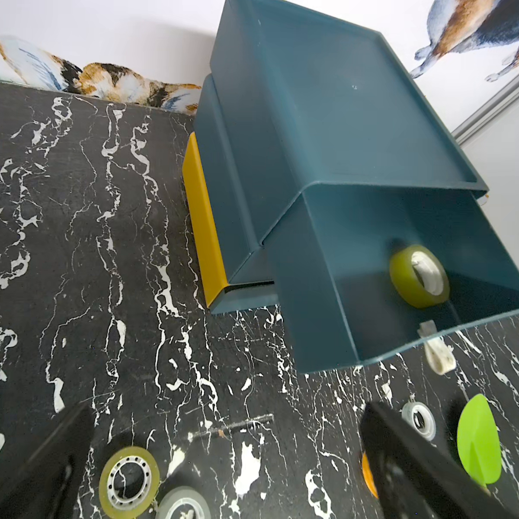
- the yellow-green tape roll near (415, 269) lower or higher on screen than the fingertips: higher
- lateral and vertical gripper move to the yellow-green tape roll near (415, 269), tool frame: 7 in right, then 2 in down
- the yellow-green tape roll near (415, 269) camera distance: 11 in
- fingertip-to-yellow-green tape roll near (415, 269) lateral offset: 7 in right
